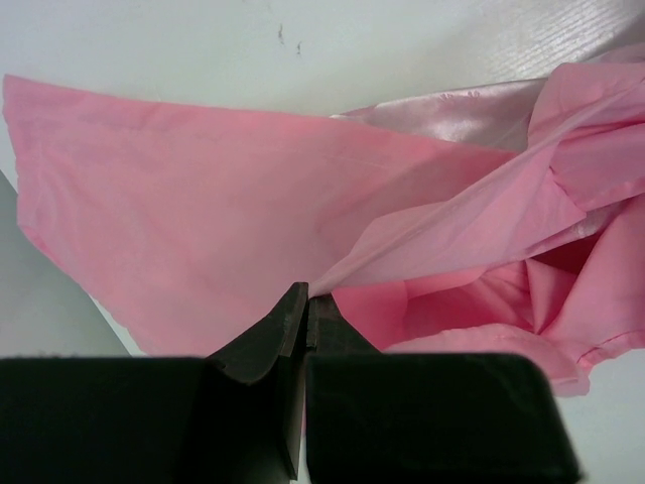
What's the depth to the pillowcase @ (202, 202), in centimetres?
I'd say 35.7 centimetres.

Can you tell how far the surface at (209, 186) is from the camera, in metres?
About 0.348 metres from the camera.

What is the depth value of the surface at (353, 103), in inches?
Approximately 11.1 inches.

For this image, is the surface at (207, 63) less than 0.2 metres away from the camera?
no

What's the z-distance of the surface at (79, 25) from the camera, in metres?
Somewhere near 0.342 metres.

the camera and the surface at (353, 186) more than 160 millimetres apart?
yes

